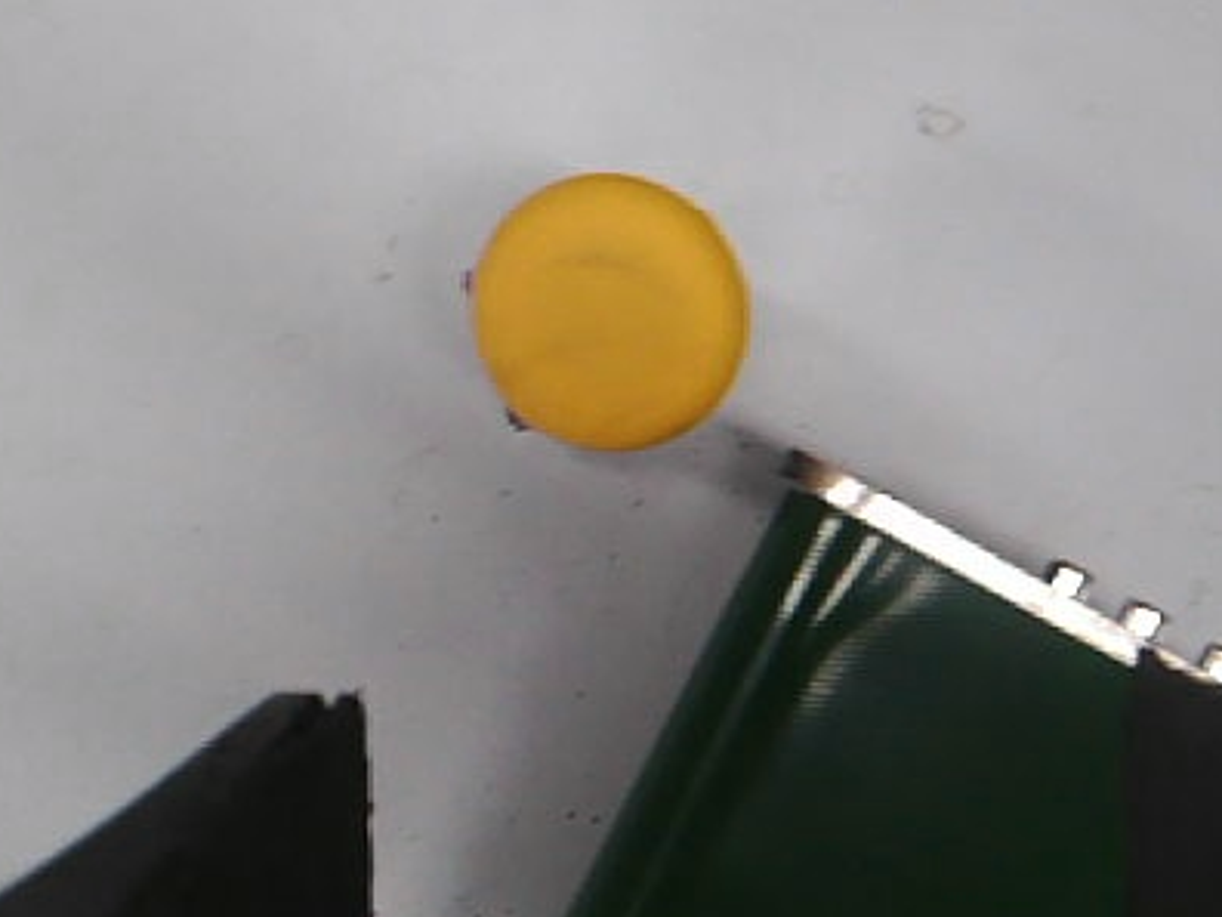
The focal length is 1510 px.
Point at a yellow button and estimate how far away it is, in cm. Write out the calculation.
Pixel: (609, 282)
Edge pixels: (549, 189), (671, 435)
Apparent span = √((671 - 549)² + (435 - 189)²) = 275 px
True span ≈ 3.8 cm
Distance from the camera = focal length × true span / apparent span = 1510 × 3.8 / 275 = 20.9 cm
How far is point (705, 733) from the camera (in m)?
0.22
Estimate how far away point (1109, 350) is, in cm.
29.4
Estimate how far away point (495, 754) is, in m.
0.28
